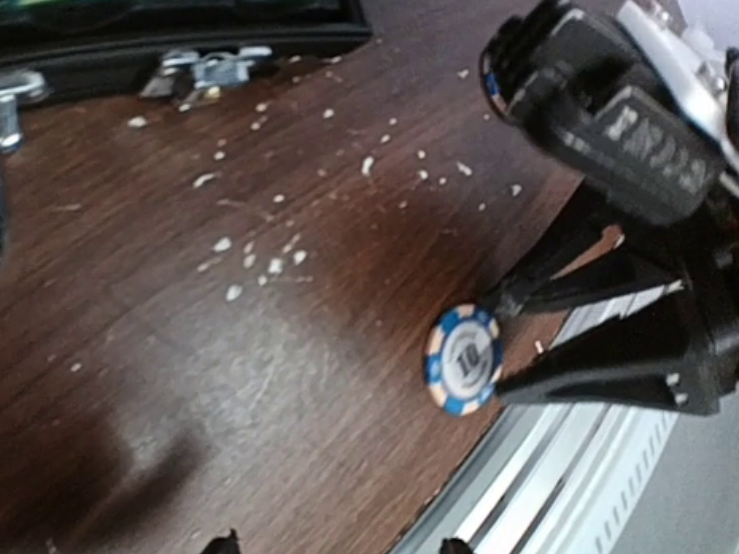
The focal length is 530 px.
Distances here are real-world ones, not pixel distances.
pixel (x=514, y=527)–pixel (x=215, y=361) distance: 15.6cm
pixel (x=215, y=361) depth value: 13.7cm
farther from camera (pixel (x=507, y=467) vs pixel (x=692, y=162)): pixel (x=507, y=467)
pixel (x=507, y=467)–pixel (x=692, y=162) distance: 15.7cm
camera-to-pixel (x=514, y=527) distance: 21.2cm
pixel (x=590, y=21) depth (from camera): 8.0cm
